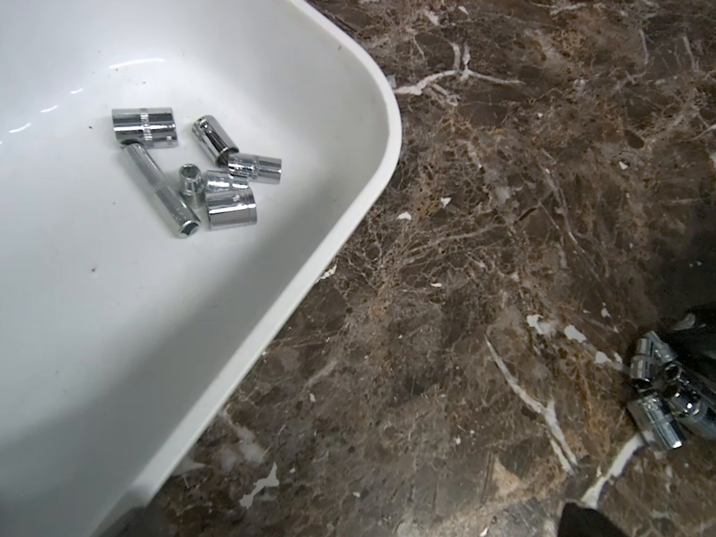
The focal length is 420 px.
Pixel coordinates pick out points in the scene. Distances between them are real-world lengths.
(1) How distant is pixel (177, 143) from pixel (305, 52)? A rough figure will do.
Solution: 7 cm
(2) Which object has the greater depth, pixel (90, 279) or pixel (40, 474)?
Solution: pixel (90, 279)
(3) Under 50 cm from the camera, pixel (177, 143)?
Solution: yes
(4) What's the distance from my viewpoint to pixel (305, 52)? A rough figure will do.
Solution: 19 cm
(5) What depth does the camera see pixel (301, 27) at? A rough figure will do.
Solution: 18 cm
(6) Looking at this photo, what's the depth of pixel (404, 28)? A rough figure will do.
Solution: 29 cm
